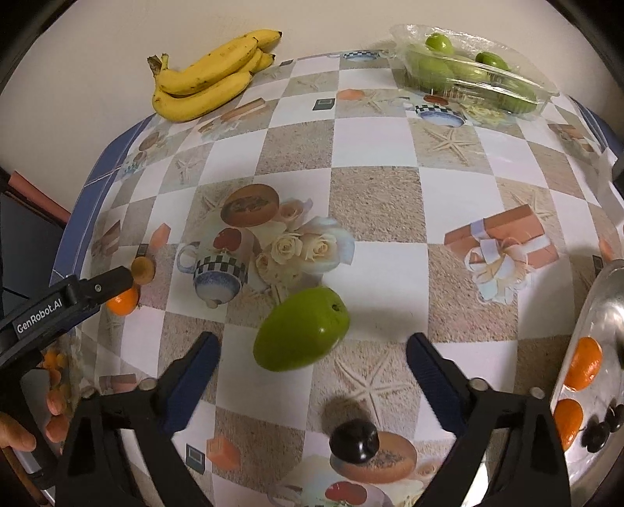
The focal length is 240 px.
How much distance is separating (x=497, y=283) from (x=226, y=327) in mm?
188

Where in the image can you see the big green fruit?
[301, 328]

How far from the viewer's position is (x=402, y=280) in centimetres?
13.8

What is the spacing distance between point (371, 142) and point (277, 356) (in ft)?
0.565

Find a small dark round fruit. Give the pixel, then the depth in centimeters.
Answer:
(354, 435), 10.0 centimeters

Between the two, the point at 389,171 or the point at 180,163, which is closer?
the point at 389,171

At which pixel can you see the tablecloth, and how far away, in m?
(374,203), 0.157 m

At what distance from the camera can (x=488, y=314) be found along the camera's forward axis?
4.59 inches

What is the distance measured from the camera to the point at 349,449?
0.319 feet

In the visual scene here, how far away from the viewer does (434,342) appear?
0.401ft

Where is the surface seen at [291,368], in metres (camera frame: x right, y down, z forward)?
(-0.010, 0.054, 0.120)

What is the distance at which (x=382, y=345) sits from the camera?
13.0 centimetres

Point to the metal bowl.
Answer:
(596, 307)

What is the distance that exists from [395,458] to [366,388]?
2.11 inches

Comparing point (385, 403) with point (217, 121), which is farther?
point (217, 121)

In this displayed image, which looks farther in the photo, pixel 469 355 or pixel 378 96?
pixel 378 96

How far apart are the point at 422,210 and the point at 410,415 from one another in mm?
131

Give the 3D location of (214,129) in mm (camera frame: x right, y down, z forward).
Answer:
(-118, -170, 239)

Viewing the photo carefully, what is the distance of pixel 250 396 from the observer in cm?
13.9

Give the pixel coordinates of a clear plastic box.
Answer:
(473, 74)

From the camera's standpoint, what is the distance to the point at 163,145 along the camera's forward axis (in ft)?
0.882

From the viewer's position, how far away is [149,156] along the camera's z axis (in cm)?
27.2
